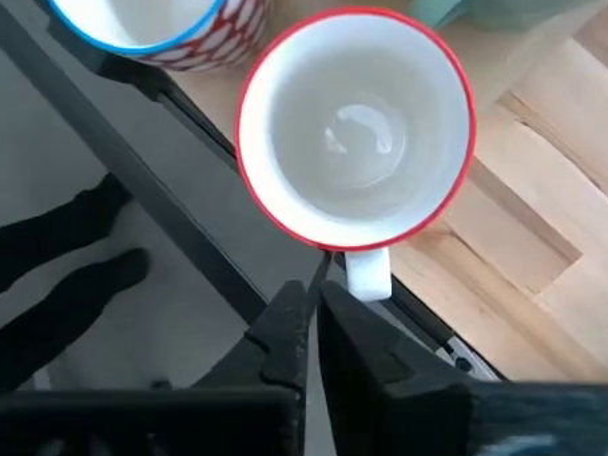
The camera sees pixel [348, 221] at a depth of 16.0 centimeters.
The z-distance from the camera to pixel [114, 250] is 123.6 centimeters.
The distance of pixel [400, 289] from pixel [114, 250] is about 111.7 centimeters.
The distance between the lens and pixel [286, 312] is 8.5 centimeters.
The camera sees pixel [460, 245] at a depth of 30.1 centimeters.
